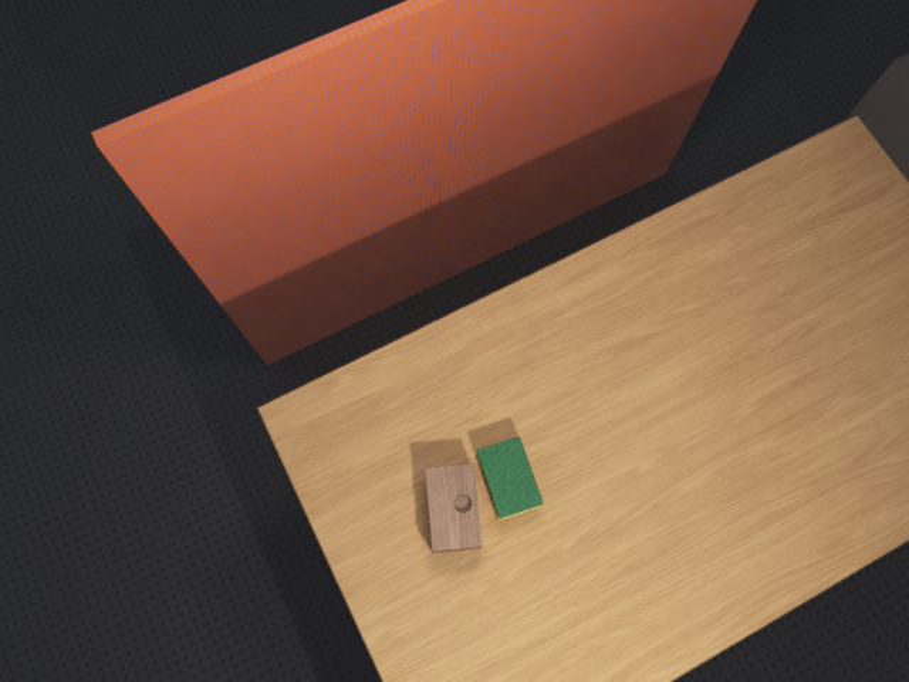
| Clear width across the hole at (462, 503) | 2.3 centimeters |
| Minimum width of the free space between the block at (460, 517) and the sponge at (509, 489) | 0.9 centimeters |
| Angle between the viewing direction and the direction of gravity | 18° |
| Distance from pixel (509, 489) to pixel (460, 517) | 7.2 centimeters |
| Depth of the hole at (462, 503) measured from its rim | 1.1 centimeters |
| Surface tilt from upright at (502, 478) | 90° |
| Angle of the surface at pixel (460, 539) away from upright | 90° |
